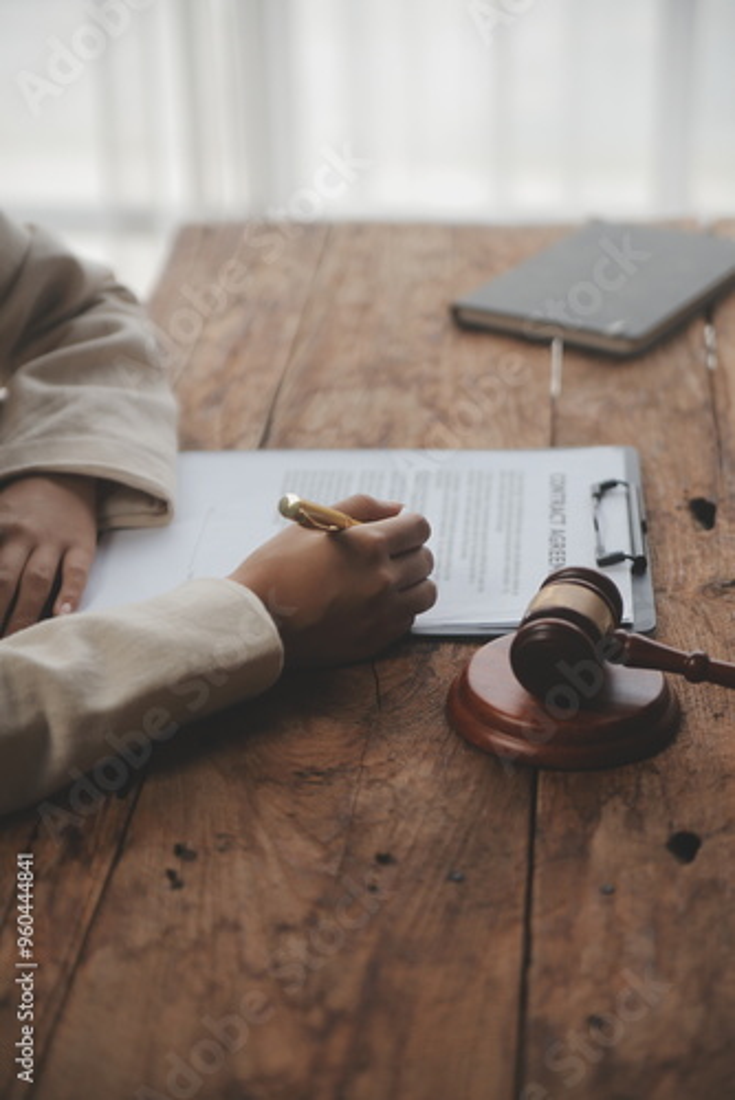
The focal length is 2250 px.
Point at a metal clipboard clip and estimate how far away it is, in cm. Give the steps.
Position in the image: (632, 526)
Edge pixels: (610, 478), (637, 575)
Apparent size = sqrt((637 - 610)**2 + (575 - 478)**2) = 101 px
Actual size ~ 5.2 cm
Distance from the camera = focal length * actual size / apparent size = 2250 * 5.2 / 101 = 115.8 cm
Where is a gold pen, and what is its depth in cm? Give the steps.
Position in the image: (315, 513)
Edge pixels: (278, 504), (355, 526)
Apparent size = sqrt((355 - 278)**2 + (526 - 504)**2) = 80 px
Actual size ~ 3.9 cm
Distance from the camera = focal length * actual size / apparent size = 2250 * 3.9 / 80 = 109.7 cm
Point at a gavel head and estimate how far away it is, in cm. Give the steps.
Position in the image: (564, 628)
Edge pixels: (524, 687), (604, 575)
Apparent size = sqrt((604 - 524)**2 + (687 - 575)**2) = 138 px
Actual size ~ 6.2 cm
Distance from the camera = focal length * actual size / apparent size = 2250 * 6.2 / 138 = 101.1 cm
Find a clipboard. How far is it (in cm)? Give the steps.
Position in the image: (443, 487)
Edge pixels: (104, 535), (645, 526)
Apparent size = sqrt((645 - 104)**2 + (535 - 526)**2) = 541 px
Actual size ~ 29.4 cm
Distance from the camera = focal length * actual size / apparent size = 2250 * 29.4 / 541 = 122.3 cm
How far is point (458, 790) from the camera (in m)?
1.012
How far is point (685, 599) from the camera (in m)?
1.142
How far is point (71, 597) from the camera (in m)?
1.156
